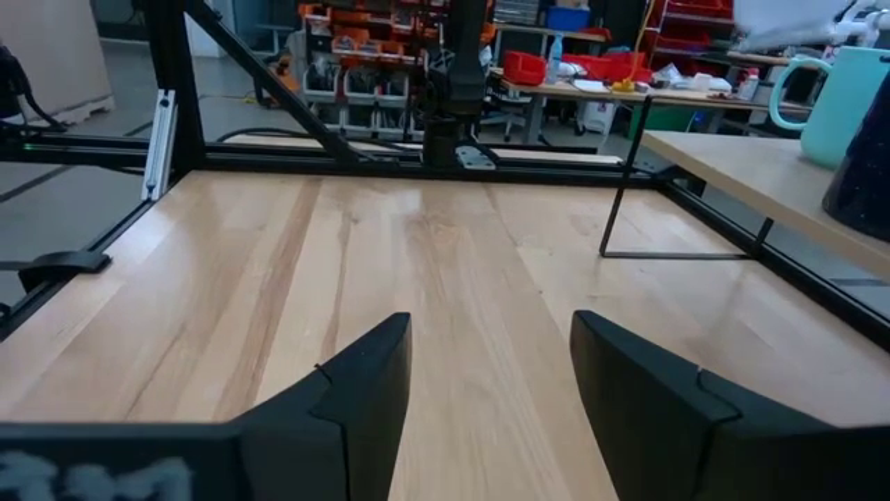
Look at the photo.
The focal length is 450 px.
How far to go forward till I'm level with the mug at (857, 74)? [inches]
11.0
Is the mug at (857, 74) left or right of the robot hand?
right
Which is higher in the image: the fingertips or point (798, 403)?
the fingertips
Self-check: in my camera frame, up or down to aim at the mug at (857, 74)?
up
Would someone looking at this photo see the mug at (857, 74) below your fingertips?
no
